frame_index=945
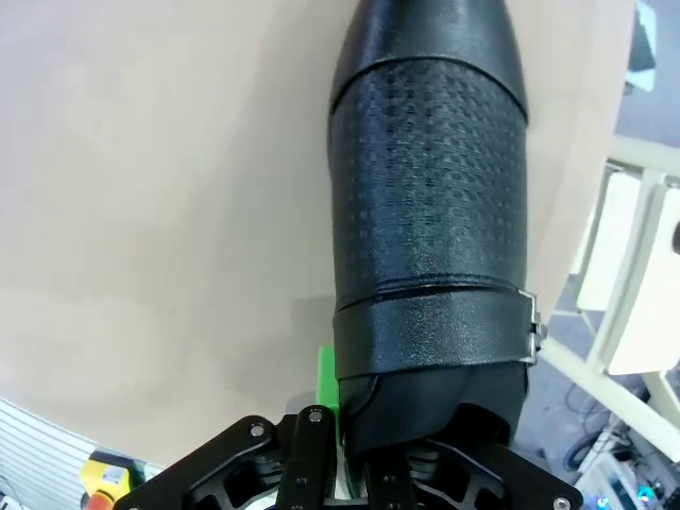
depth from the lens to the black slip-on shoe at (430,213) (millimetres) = 98
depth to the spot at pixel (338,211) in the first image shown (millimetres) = 114
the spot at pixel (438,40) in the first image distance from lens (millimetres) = 99
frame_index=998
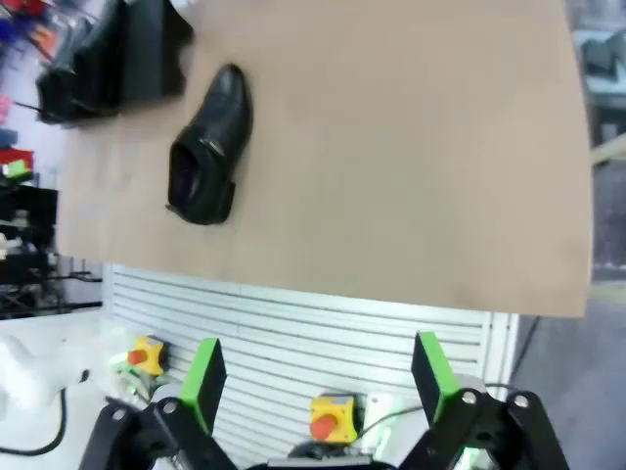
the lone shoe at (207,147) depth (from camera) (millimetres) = 493
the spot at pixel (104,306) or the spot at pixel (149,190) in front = spot at pixel (149,190)
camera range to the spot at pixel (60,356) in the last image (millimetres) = 663
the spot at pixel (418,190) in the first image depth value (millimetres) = 99
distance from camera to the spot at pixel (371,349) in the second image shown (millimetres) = 601
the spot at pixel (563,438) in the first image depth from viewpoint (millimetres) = 1446
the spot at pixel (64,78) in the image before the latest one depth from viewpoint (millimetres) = 151
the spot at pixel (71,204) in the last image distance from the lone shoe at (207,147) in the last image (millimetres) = 591
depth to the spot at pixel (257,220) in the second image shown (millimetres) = 544
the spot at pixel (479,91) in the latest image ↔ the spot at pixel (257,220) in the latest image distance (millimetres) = 374
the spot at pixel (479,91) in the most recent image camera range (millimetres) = 403
